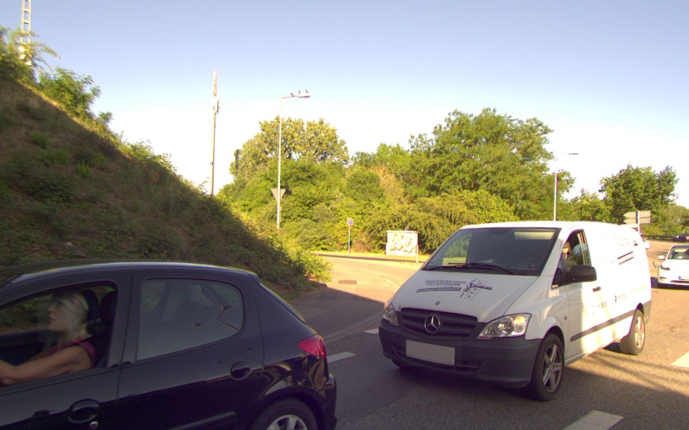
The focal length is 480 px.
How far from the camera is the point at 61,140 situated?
12.3m

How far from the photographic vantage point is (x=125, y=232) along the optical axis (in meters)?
9.73

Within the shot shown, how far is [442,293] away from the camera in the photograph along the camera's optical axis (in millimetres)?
5192

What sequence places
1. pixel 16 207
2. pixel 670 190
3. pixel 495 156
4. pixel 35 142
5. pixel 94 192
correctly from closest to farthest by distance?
pixel 16 207, pixel 94 192, pixel 35 142, pixel 670 190, pixel 495 156

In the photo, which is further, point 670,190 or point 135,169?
point 670,190

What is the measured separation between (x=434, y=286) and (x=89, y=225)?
291 inches

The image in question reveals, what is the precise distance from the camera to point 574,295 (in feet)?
17.4

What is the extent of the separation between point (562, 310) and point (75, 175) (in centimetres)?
1034

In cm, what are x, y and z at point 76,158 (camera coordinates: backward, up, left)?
(-1170, 135, 665)

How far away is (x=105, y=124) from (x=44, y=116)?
3.26 m

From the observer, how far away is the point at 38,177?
947cm

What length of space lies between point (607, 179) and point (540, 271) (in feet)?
181

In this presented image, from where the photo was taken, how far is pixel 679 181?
41.5 m

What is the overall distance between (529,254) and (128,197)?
357 inches

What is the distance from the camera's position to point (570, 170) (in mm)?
49956

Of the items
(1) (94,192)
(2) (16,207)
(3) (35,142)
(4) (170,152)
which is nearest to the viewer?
(2) (16,207)

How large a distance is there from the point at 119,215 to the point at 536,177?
4117 cm

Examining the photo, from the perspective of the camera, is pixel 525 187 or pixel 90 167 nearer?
pixel 90 167

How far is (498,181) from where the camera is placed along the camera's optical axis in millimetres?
47861

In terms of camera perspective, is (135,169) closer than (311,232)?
Yes

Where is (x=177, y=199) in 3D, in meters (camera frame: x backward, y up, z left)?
(-11.93, 0.37, 4.21)

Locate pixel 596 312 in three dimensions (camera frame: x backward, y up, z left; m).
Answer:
(-5.69, -1.11, -2.95)

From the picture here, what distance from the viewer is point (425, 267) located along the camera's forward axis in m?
6.13
